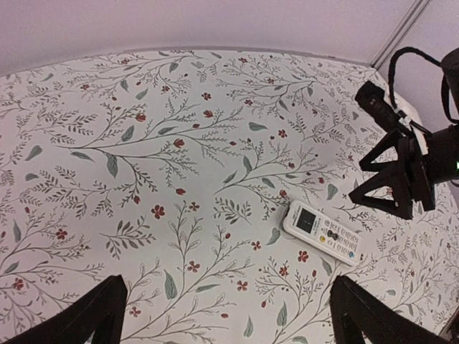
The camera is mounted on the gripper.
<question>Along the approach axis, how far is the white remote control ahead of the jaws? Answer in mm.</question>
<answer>182</answer>
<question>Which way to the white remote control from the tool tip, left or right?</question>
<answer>right</answer>
